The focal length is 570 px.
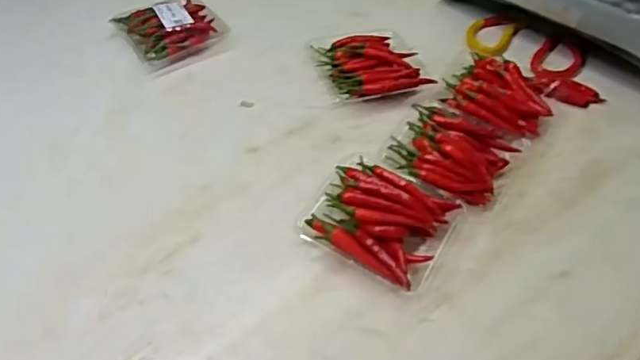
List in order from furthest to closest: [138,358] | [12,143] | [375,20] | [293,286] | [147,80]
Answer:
[375,20] → [147,80] → [12,143] → [293,286] → [138,358]

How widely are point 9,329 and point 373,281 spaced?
1.057 ft

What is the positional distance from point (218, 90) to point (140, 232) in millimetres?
225

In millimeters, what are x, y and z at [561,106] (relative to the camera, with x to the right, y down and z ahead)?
(281, -92, 726)

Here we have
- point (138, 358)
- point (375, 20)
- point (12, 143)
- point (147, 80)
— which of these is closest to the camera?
point (138, 358)

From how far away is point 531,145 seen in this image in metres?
0.673

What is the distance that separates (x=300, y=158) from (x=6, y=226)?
1.030 feet

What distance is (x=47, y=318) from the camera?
48.2cm

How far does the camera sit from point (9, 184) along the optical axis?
566 millimetres

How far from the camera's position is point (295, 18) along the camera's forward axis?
0.820 metres

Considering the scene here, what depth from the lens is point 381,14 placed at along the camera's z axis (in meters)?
0.849

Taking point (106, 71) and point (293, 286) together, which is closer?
point (293, 286)

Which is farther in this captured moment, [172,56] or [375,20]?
[375,20]

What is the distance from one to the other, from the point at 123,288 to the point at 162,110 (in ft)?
0.783

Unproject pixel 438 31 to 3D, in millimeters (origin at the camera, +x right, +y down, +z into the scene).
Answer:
(163, -213, 822)

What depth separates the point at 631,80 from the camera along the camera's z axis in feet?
2.559

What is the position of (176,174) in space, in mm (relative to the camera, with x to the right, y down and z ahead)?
(-158, -7, 605)

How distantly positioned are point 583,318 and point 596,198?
147 mm

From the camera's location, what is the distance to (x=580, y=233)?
612 millimetres

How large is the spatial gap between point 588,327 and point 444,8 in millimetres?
495

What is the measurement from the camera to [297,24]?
81.0 cm

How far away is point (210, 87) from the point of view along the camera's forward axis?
2.284 feet

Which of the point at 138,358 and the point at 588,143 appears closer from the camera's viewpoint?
the point at 138,358
